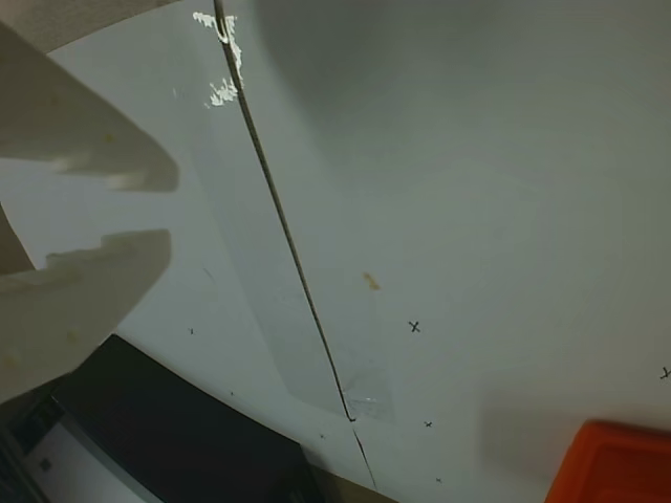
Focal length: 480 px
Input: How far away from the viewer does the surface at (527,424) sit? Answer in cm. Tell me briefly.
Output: The camera is 10.6 cm from the surface at (527,424).
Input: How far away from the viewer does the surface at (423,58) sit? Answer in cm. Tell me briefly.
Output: The camera is 6.6 cm from the surface at (423,58).
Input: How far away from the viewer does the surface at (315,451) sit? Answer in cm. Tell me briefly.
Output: The camera is 20.1 cm from the surface at (315,451).
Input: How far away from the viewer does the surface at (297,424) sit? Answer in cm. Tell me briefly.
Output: The camera is 19.0 cm from the surface at (297,424).
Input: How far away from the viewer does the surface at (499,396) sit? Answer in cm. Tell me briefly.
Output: The camera is 10.5 cm from the surface at (499,396).
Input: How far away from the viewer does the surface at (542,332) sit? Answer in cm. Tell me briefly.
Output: The camera is 8.6 cm from the surface at (542,332).
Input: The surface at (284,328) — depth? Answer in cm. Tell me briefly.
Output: 14.0 cm, roughly.
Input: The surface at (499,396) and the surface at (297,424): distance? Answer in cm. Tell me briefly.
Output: ~10.9 cm
